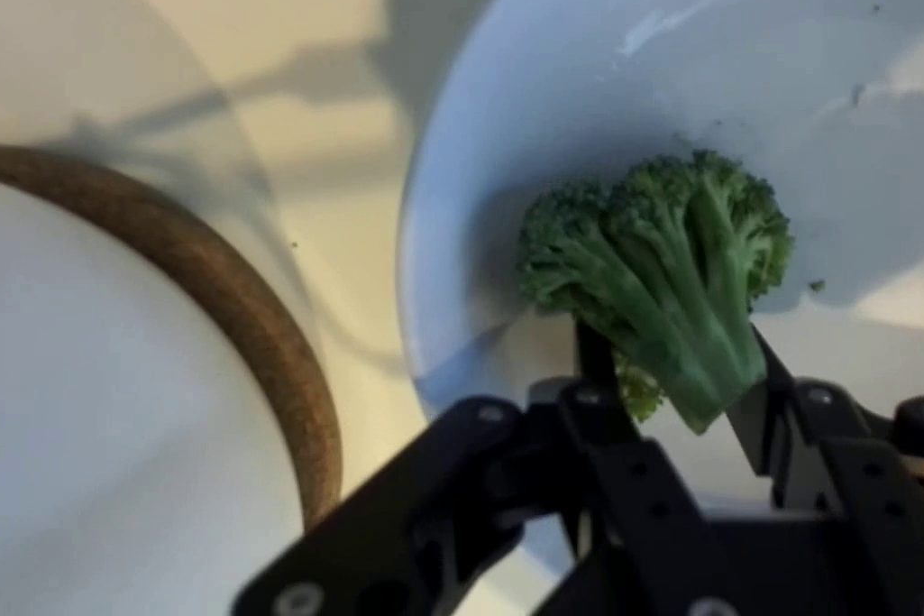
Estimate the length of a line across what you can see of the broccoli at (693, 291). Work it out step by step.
True size ≈ 5.9 cm
Endpoints: (591, 180), (765, 371)
Apparent size = √((765 - 591)² + (371 - 180)²) = 258 px
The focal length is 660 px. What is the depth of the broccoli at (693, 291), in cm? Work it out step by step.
Depth = focal length × true size / apparent size = 660 × 5.9 / 258 = 15.1 cm
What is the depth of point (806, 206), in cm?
16.9
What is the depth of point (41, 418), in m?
0.116
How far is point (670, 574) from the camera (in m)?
0.074
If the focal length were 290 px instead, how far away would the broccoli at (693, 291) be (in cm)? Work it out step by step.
Depth = focal length × true size / apparent size = 290 × 5.9 / 258 = 6.6 cm
